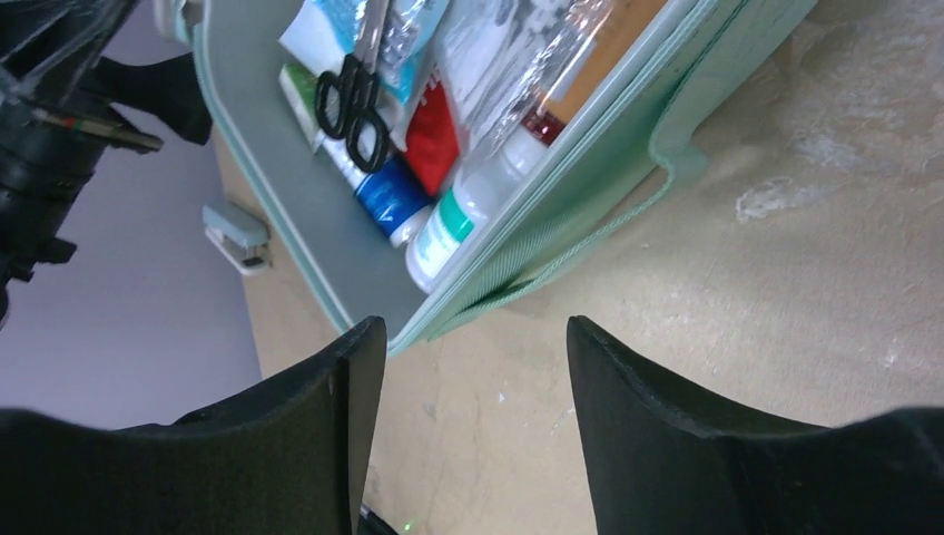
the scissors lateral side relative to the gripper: Left
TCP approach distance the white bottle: 7 cm
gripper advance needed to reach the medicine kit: 8 cm
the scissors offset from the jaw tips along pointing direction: 14 cm
